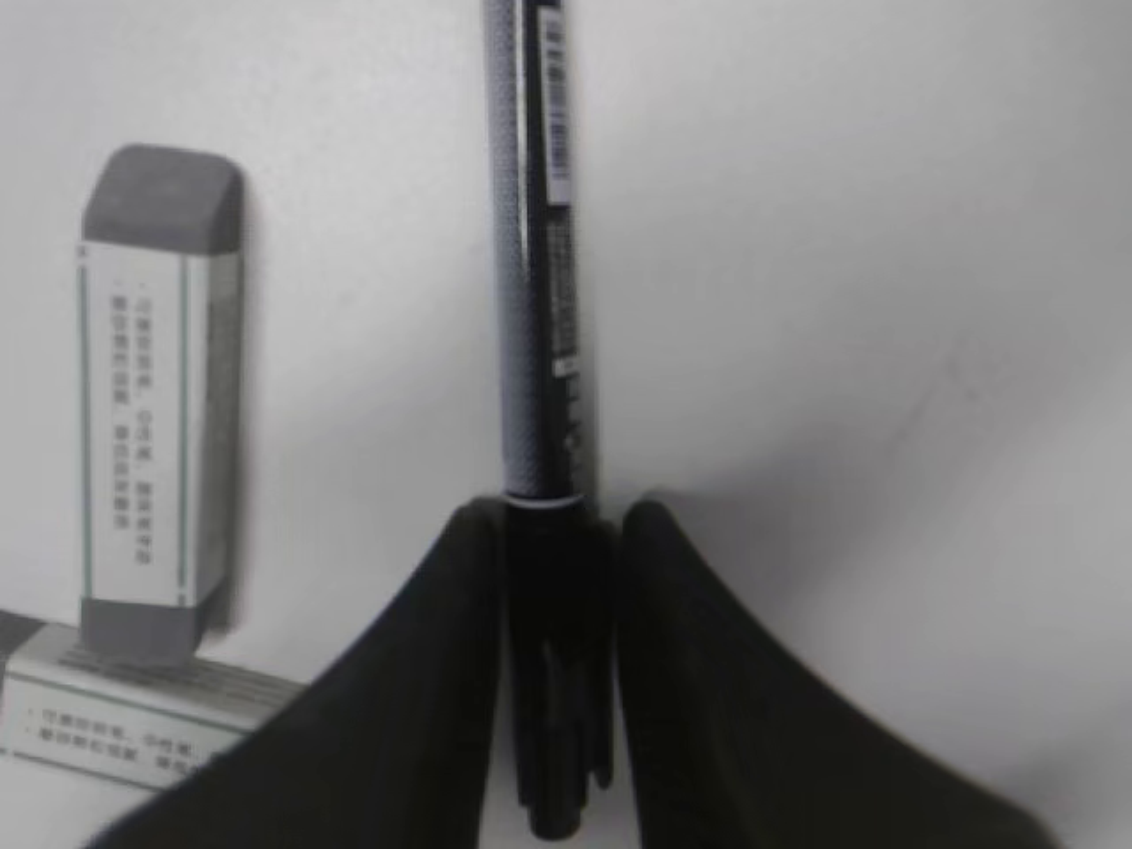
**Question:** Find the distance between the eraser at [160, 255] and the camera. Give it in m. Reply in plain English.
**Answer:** It's about 0.101 metres away.

